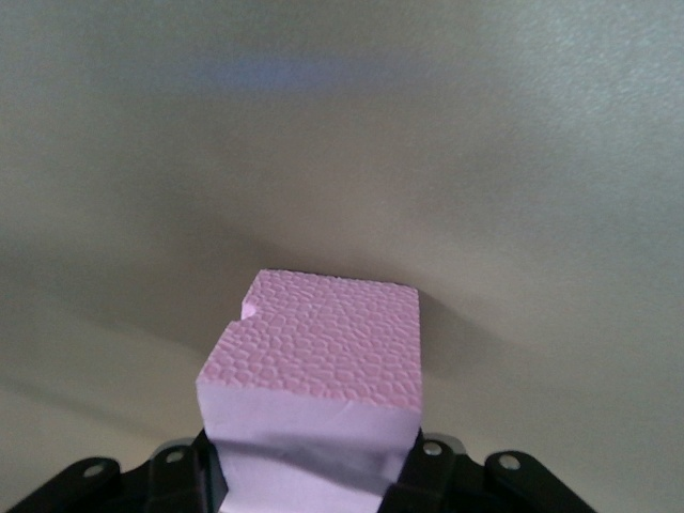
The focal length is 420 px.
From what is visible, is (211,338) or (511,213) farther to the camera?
(211,338)

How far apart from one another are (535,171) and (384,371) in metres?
0.075

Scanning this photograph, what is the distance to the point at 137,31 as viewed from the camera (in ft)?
0.406

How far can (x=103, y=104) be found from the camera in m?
0.137

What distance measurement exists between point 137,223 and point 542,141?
143mm

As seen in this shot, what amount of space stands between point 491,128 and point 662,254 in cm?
6.9

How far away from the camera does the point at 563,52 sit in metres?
0.109

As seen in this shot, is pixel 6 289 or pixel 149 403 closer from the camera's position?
pixel 6 289

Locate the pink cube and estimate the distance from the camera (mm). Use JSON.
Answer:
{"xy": [322, 374], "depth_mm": 112}

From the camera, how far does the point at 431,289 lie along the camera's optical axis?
15.0 cm

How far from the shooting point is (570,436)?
6.81 inches

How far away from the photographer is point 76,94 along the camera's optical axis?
0.448 feet

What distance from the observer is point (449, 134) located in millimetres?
123

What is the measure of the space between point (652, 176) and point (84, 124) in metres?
0.182

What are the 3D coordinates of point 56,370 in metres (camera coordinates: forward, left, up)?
(0.208, 0.146, -0.057)

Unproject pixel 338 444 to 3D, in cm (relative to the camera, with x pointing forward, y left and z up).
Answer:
(11.3, 0.2, -5.1)

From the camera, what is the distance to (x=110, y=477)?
102 millimetres

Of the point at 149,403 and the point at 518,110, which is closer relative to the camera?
the point at 518,110
